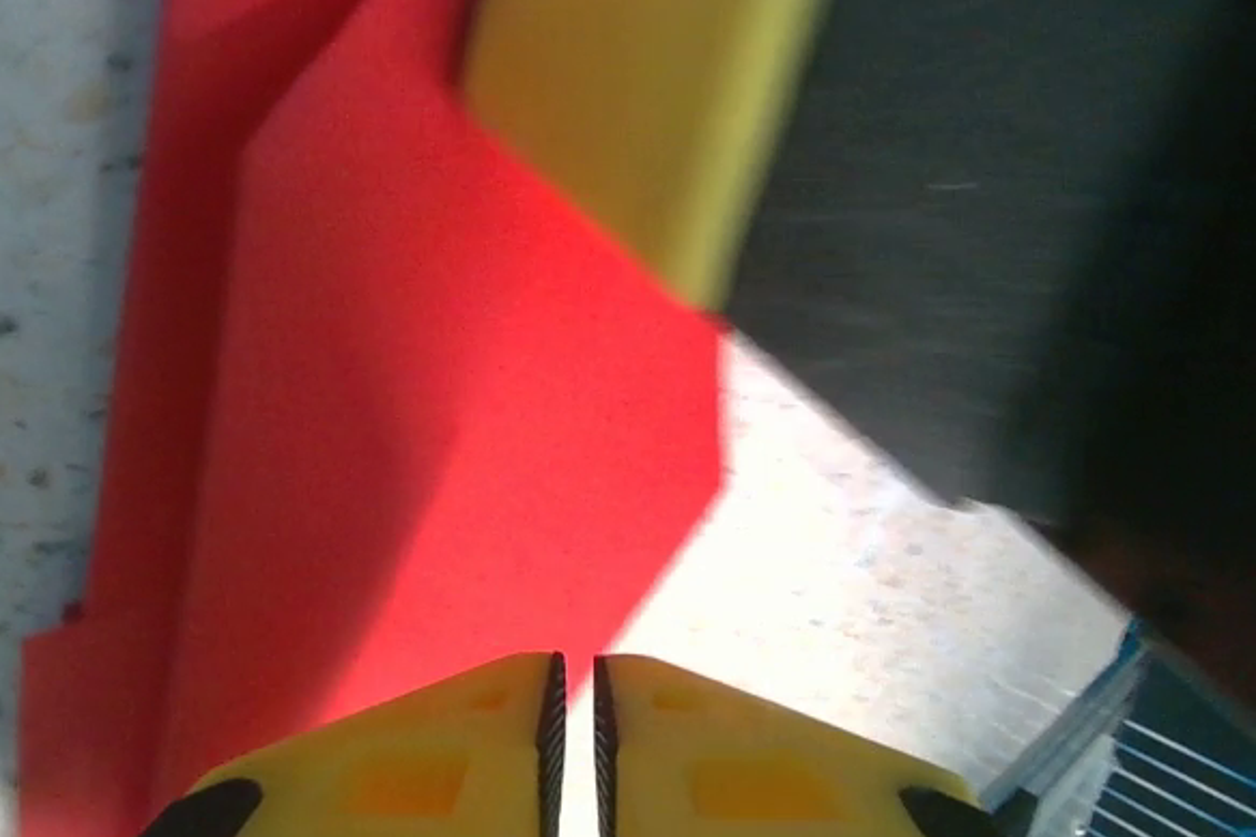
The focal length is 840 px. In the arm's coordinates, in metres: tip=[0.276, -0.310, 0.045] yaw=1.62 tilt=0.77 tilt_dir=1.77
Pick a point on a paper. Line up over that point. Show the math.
Paper: at (441, 412)
Where the gripper would land: (428, 582)
Error right in the image: about 0.003 m
Error up in the image: about 0.024 m
Image right, in the arm's axes = (cos(yaw), sin(yaw)) = (cos(1.62), sin(1.62)) = (-0.049, 0.999)
Image up, in the arm's axes = (-sin(yaw), cos(yaw)) = (-0.999, -0.049)
Move = error right * image right + error up * image up = 0.003 * (-0.049, 0.999) + 0.024 * (-0.999, -0.049) = (-0.024, 0.002) m
New position = tip + move = (0.276, -0.310) + (-0.024, 0.002) = (0.252, -0.308) m
Length of the move = sqrt((-0.024)^2 + 0.002^2) = 0.024 m
Lined up before moving (within 0.02 m)? 0.024 >= 0.02, so no
